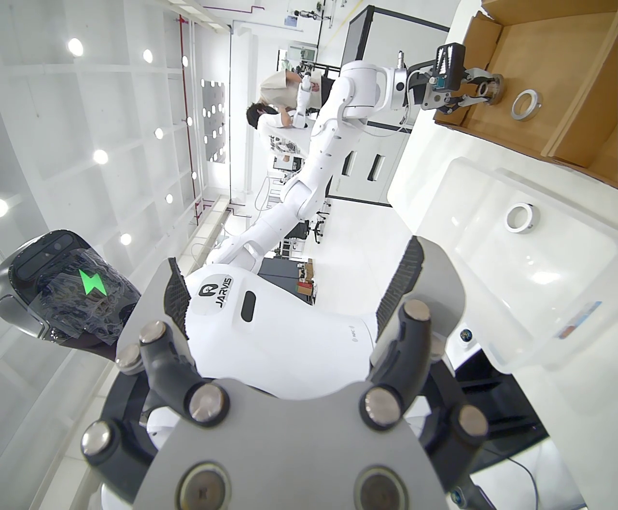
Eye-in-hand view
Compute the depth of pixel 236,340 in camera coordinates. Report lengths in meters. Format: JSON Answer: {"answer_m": 0.37}
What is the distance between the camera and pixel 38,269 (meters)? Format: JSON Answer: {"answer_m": 0.34}
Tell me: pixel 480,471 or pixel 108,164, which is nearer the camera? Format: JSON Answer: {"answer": "pixel 480,471"}
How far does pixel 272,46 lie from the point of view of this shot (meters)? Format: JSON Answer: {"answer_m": 5.05}
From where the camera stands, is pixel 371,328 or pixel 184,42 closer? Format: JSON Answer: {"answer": "pixel 371,328"}
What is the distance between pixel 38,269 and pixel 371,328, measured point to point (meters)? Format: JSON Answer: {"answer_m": 0.60}
